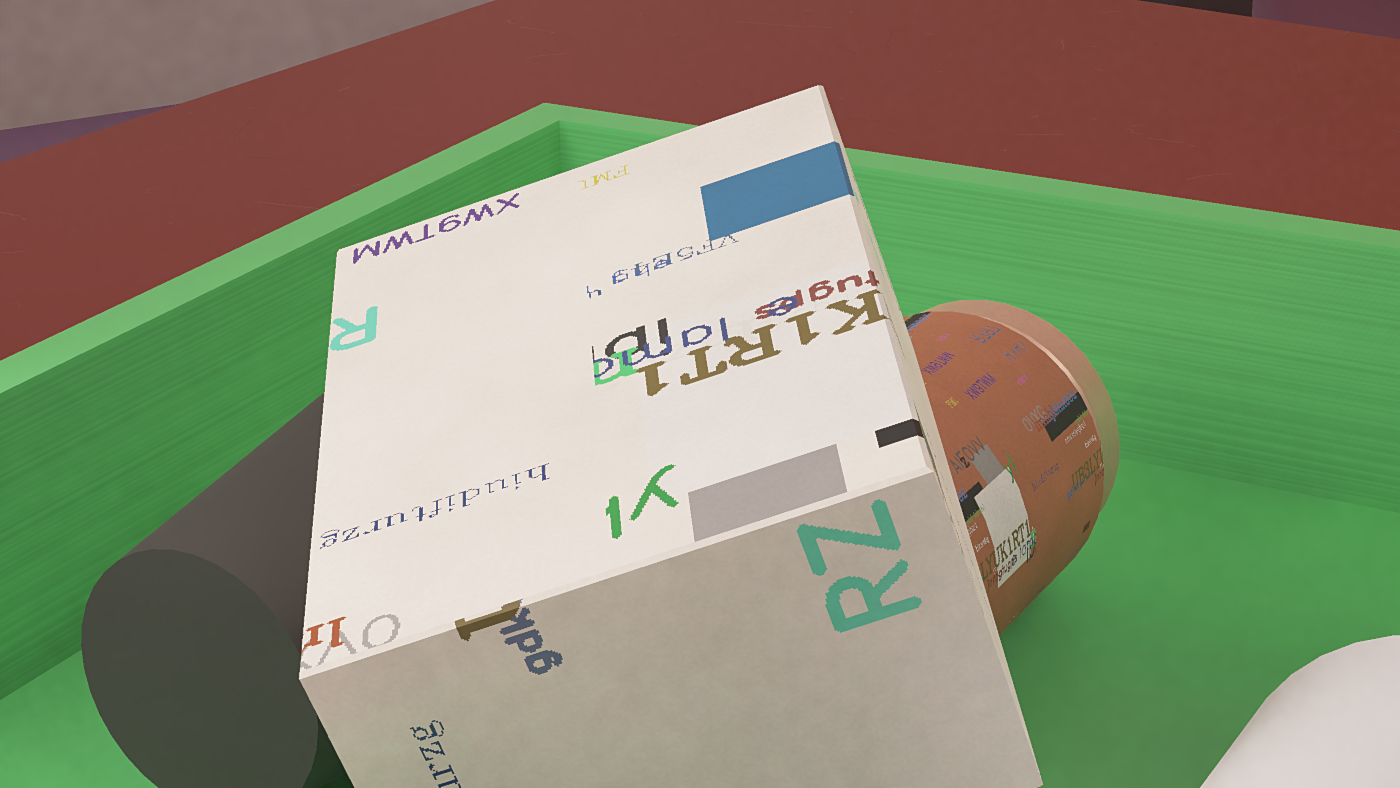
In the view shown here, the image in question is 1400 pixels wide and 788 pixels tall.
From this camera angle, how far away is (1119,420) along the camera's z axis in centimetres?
75.4

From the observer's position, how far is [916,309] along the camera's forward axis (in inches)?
30.44

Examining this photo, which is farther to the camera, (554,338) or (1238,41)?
(1238,41)

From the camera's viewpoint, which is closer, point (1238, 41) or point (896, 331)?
point (896, 331)

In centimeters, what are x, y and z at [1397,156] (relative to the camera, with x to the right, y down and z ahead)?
(25.7, -8.7, 102.0)

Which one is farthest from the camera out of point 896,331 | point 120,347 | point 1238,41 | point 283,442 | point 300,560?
point 1238,41

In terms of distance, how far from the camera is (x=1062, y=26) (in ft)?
3.929

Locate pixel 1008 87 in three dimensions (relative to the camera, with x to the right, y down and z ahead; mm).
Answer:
(124, -123, 1110)

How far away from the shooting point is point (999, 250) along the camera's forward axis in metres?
0.754

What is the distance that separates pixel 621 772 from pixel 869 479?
0.206 ft

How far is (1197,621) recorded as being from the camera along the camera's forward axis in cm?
66.7

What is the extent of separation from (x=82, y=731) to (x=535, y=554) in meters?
0.232

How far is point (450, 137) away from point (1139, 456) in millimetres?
384

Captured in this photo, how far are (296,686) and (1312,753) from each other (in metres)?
0.209

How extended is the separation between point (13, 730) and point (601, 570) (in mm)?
254

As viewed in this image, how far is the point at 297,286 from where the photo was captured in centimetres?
70.9

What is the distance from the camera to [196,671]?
0.550m

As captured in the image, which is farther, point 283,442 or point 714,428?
point 283,442

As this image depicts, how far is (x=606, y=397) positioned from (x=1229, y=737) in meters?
0.218

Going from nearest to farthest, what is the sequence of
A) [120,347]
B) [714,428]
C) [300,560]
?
1. [714,428]
2. [300,560]
3. [120,347]

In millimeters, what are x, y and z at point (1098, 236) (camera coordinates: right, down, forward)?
(106, -42, 738)

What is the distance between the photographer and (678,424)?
44.3cm

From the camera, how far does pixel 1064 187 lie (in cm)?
74.7
